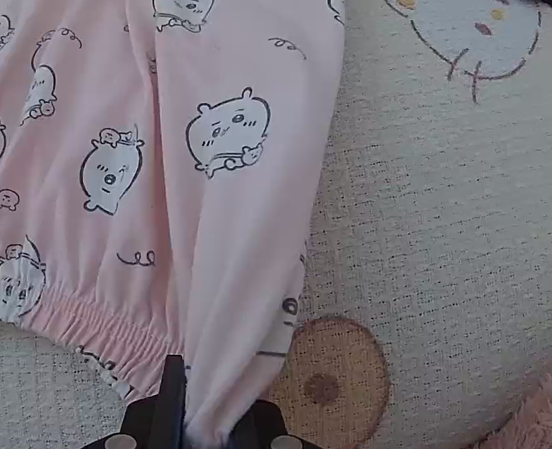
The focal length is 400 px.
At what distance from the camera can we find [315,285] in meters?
0.15

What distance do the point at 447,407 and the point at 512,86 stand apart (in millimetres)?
168

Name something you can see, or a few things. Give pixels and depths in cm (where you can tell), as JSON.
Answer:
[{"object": "bed", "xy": [492, 206], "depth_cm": 16.4}, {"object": "pink trousers", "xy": [97, 117]}]

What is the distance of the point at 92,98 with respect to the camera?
16.0 centimetres

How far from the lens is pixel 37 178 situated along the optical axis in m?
0.15

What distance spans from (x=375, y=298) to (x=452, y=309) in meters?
0.03

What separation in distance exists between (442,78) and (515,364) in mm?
140

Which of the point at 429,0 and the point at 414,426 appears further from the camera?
the point at 429,0

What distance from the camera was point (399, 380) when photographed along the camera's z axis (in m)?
0.14

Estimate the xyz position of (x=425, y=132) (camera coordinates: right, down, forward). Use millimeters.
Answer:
(71, -44, 176)

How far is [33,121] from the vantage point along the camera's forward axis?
0.515 ft

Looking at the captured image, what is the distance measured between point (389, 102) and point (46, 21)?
19.3cm

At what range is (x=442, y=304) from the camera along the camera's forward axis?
151 millimetres

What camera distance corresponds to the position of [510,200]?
0.17 meters

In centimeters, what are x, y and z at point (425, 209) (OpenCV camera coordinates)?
(6.5, -0.7, 16.4)

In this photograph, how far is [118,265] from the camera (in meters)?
0.14
